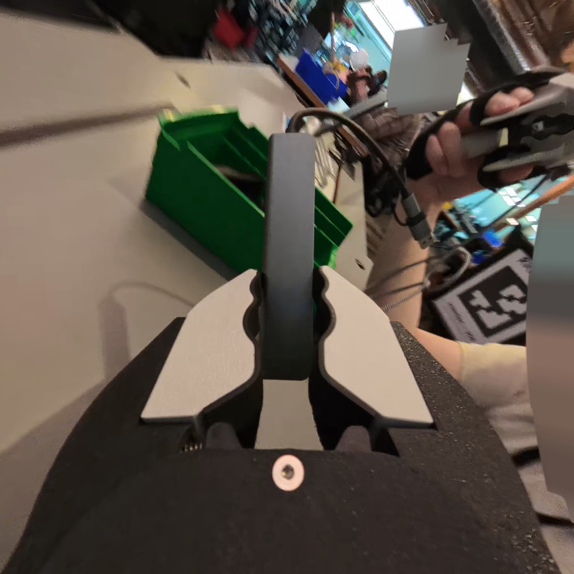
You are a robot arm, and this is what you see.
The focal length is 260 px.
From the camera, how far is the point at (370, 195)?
approx. 211 centimeters
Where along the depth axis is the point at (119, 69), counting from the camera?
approx. 46 centimeters
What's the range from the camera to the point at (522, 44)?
approx. 410 centimeters
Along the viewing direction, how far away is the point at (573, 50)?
approx. 381 centimeters
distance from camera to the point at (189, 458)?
approx. 5 centimeters
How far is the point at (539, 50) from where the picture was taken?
approx. 408 centimeters
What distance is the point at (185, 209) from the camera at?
approx. 33 centimeters
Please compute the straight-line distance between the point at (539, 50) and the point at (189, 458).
approx. 680 centimeters
